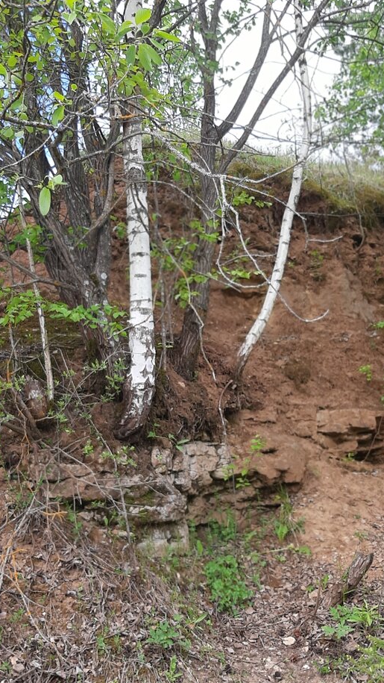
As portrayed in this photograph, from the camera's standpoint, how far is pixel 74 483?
5.10m

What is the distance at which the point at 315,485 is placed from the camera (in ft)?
21.2

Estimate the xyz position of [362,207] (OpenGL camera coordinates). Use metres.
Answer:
(2.48, 1.95, -8.67)

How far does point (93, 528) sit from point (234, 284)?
2.42 meters

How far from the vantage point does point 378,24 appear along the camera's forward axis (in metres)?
6.81

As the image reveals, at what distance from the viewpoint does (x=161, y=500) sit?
212 inches

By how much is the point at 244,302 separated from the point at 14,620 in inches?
187

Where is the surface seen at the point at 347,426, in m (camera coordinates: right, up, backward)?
(1.80, -0.99, -6.86)

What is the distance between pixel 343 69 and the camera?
10208 millimetres

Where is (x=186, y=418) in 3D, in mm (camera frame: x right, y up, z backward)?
(-60, -772, -5907)

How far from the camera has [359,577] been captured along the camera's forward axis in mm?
4886

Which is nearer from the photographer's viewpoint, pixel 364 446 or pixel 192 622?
pixel 192 622

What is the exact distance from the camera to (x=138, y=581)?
485 centimetres

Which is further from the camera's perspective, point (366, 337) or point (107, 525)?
point (366, 337)

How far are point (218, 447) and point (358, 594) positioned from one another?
76.9 inches

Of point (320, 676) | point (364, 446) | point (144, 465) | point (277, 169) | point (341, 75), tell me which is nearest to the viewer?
point (320, 676)

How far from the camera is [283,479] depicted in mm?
6361

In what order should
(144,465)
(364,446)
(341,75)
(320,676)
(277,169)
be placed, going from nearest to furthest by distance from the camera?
(320,676), (144,465), (364,446), (277,169), (341,75)

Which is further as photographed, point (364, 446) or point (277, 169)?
point (277, 169)

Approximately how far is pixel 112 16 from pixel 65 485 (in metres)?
4.04

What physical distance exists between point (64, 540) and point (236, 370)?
2.69 m

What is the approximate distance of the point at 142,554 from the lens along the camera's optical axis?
513 cm

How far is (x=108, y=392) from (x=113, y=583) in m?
1.67
